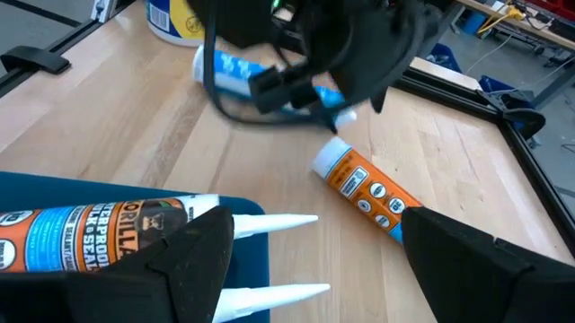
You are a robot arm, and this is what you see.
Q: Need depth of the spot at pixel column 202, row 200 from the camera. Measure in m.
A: Close to 0.194m.
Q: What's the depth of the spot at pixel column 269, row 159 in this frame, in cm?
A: Roughly 34.9cm from the viewpoint.
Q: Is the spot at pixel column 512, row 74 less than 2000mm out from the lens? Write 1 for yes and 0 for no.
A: 0
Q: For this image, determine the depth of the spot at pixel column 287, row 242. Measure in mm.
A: That's 286mm.
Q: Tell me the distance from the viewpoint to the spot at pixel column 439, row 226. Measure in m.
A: Estimated at 0.081m.
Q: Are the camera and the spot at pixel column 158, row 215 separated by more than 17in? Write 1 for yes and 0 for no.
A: 0
